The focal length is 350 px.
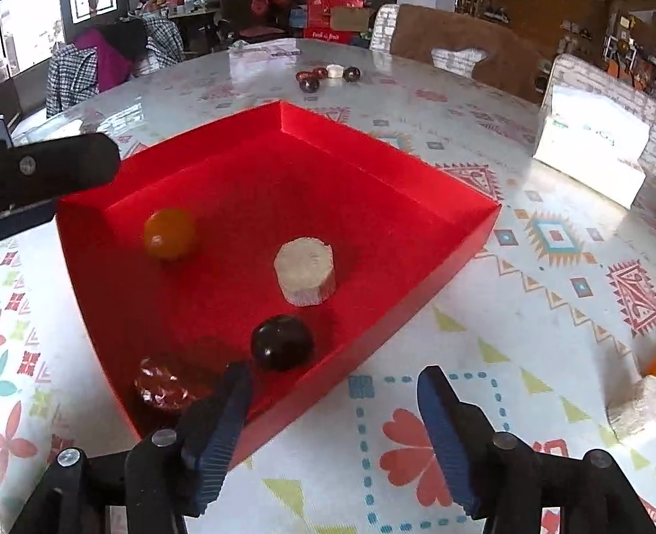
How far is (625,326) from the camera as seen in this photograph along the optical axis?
0.583 feet

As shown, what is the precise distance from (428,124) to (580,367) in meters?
0.313

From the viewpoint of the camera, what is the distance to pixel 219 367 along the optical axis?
0.509ft

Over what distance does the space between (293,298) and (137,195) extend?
17.5cm

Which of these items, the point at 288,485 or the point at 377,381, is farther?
the point at 377,381

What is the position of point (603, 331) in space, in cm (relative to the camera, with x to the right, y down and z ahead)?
(18.5, 4.1, 17.5)

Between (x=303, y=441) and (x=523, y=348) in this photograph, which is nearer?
(x=303, y=441)

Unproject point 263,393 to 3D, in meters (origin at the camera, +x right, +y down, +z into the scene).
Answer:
(-0.029, 0.057, 0.147)

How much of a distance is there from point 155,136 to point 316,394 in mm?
347

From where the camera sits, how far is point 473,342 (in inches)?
6.76

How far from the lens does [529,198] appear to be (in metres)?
0.276

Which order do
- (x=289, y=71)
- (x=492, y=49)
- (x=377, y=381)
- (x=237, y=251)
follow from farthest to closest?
(x=492, y=49), (x=289, y=71), (x=237, y=251), (x=377, y=381)

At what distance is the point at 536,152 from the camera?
32.5 centimetres

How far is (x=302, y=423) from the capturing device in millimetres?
142

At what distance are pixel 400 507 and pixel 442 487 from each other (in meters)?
0.020

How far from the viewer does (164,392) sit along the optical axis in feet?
0.383

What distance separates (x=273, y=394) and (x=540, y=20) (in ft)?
13.198

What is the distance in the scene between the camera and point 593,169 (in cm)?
29.0

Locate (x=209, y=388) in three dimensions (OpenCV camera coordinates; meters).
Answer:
(-0.046, 0.047, 0.124)

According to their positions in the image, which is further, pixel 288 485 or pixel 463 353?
pixel 463 353

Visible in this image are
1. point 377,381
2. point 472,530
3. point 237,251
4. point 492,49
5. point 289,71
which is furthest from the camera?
point 492,49

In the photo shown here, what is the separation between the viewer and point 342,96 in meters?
0.424

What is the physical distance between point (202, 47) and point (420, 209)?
3.849 meters
